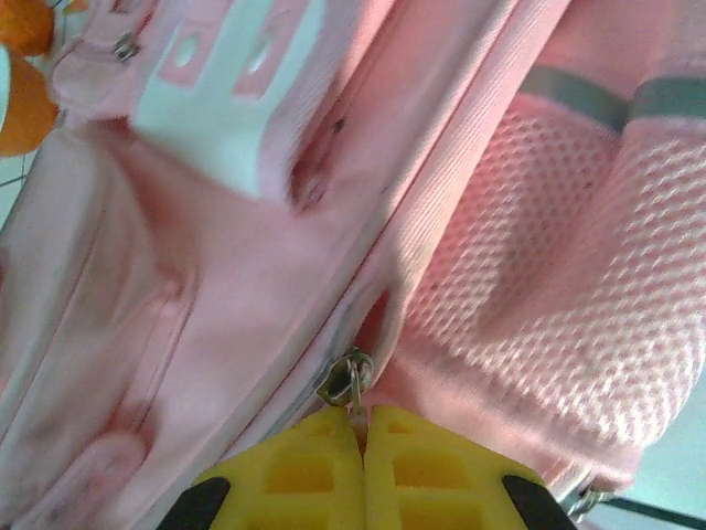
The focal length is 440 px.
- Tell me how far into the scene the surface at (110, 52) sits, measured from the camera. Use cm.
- The depth is 21.0 cm.
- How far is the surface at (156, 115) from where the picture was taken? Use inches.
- Estimated at 6.3 in.
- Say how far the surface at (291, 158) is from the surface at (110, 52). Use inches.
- They're about 6.6 in apart.
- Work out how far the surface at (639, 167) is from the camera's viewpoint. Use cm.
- It's roughly 8.9 cm from the lens.
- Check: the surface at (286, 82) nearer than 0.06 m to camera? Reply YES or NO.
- NO
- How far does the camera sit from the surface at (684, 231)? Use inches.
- About 3.4 in from the camera.
